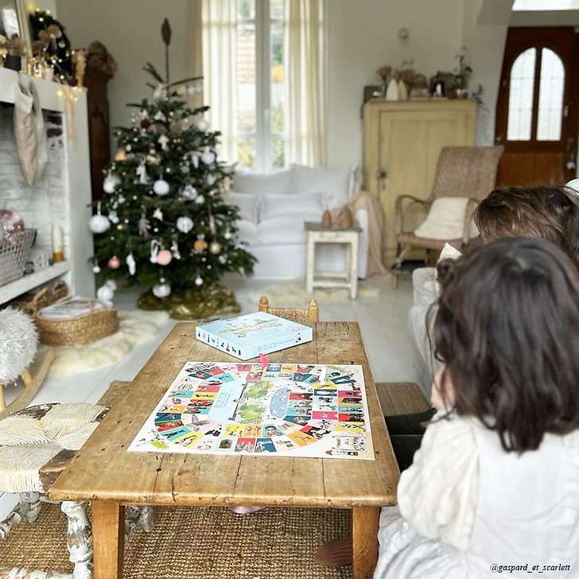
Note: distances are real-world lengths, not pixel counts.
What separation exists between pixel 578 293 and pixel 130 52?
6.45 metres

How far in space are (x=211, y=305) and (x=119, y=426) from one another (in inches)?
119

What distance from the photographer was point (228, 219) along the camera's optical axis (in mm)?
4391

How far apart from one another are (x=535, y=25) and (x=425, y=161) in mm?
1685

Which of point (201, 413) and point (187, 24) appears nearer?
point (201, 413)

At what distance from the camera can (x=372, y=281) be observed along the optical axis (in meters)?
5.68

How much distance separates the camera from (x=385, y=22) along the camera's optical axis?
6.45 metres

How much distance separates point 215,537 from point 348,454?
774 millimetres

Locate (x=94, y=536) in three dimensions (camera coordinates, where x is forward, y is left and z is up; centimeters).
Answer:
(133, 39, -49)

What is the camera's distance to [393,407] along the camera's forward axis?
2.71m

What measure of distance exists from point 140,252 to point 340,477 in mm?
3128

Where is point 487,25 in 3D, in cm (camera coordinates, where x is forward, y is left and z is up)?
(598, -177, 236)

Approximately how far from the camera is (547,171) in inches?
257

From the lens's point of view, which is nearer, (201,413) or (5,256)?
(201,413)

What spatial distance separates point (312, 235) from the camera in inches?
198

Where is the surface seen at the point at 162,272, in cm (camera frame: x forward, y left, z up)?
(428, 81, 11)

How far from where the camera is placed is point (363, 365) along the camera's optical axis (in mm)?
1809

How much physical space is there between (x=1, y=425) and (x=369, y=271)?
430 centimetres

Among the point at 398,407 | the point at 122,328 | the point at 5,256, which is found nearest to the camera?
the point at 398,407

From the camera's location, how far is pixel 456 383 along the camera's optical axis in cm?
98

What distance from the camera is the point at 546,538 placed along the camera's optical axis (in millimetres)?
1073

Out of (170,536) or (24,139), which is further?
(24,139)

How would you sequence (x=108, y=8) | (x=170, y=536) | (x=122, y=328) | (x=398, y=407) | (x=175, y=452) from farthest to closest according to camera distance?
(x=108, y=8)
(x=122, y=328)
(x=398, y=407)
(x=170, y=536)
(x=175, y=452)
